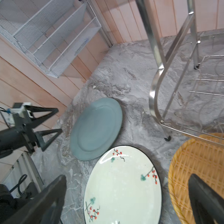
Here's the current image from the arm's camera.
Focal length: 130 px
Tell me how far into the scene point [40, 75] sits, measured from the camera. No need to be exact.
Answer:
That's 63 cm.
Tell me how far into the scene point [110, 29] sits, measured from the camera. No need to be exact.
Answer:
That's 72 cm.
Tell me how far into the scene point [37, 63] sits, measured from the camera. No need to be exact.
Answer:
That's 55 cm.
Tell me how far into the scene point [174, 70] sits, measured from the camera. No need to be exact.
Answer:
That's 39 cm.
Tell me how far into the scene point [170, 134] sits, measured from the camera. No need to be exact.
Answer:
That's 30 cm.
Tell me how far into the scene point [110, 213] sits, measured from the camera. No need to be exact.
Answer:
That's 28 cm.
